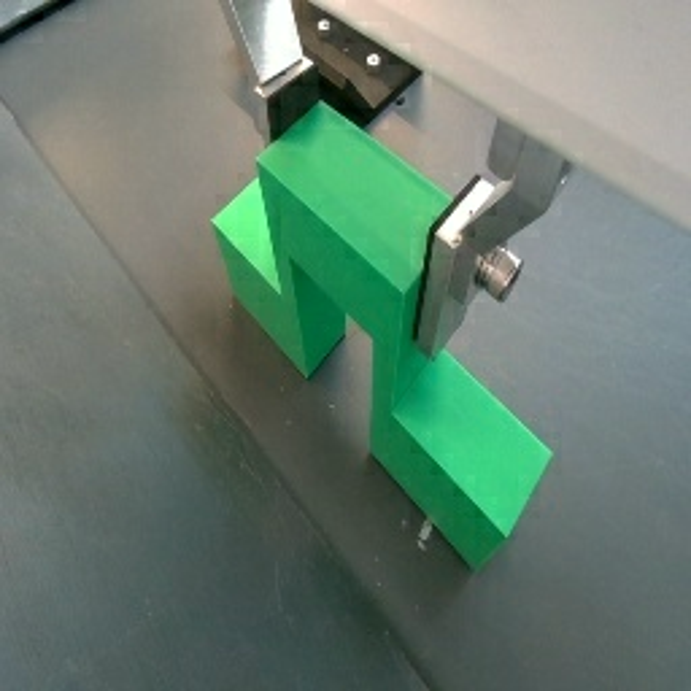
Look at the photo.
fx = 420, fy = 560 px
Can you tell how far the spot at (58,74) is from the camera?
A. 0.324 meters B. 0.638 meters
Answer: A
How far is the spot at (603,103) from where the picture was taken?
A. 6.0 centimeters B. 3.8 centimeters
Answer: A
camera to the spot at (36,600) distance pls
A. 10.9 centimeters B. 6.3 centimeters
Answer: A
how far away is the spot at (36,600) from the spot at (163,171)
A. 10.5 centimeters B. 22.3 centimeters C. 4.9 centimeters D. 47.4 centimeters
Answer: B
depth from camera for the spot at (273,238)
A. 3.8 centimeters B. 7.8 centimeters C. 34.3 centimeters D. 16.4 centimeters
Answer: D
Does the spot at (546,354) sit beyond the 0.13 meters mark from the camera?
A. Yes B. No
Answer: A
